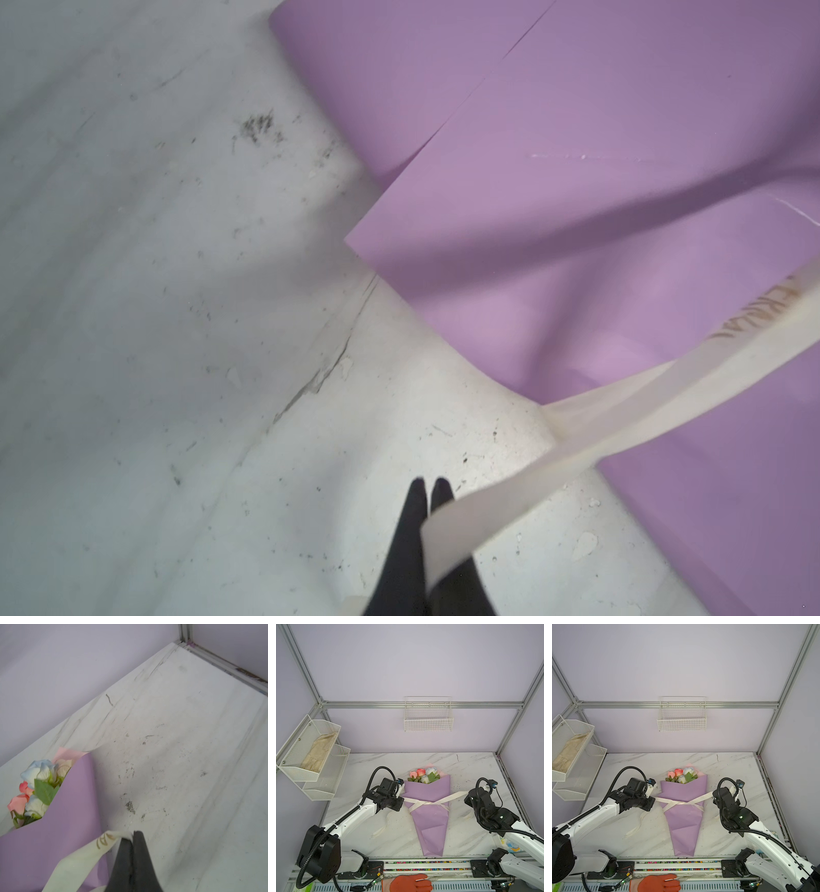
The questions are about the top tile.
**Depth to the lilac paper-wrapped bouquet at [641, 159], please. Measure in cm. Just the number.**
14.3

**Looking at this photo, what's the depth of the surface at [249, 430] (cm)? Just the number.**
18.2

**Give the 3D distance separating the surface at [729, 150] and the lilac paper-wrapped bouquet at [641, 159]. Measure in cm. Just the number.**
4.4

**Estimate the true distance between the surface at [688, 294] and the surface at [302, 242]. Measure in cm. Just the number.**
19.1

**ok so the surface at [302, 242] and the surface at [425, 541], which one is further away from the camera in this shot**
surface at [302, 242]

